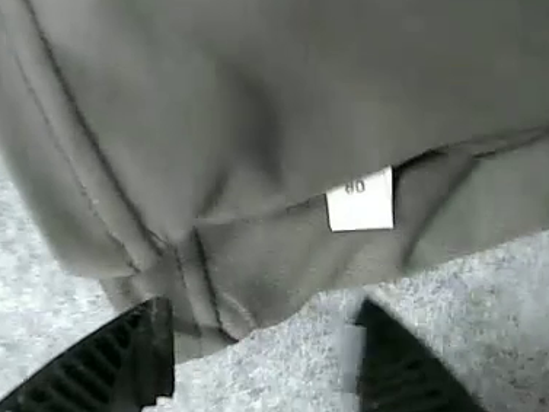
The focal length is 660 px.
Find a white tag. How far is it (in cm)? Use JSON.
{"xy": [358, 201], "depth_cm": 16.9}
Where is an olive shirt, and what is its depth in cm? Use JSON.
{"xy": [259, 44], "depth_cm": 16.1}
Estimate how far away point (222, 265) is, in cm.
17.9
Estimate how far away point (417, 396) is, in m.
0.098
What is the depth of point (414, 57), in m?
0.159
